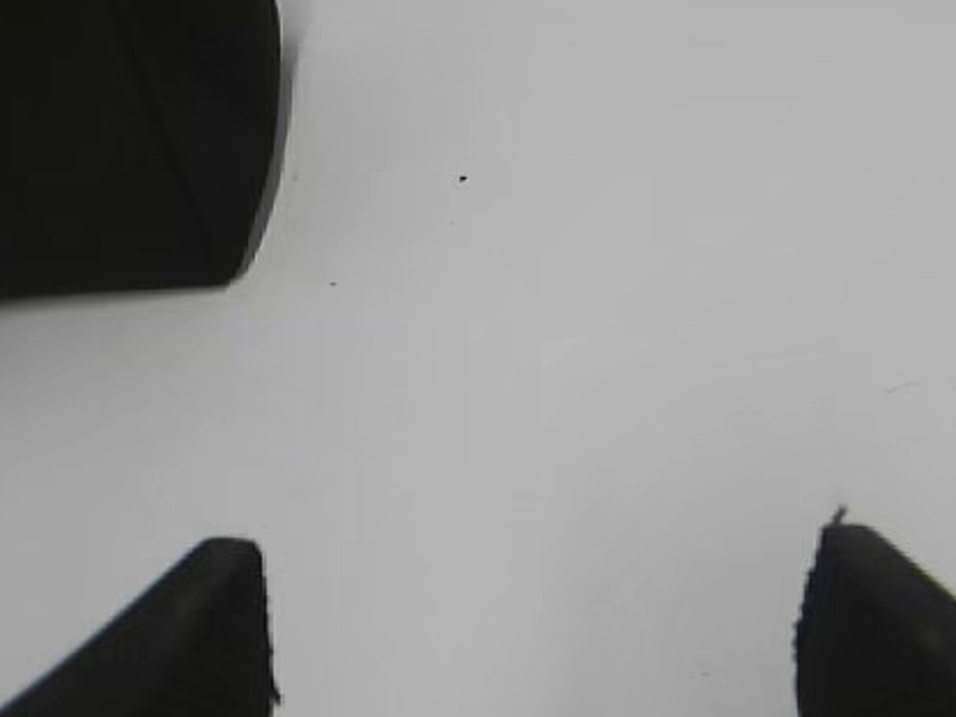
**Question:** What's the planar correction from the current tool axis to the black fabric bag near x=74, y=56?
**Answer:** left: 134 mm, then up: 23 mm

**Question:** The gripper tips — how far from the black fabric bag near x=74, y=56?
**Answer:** 290 mm

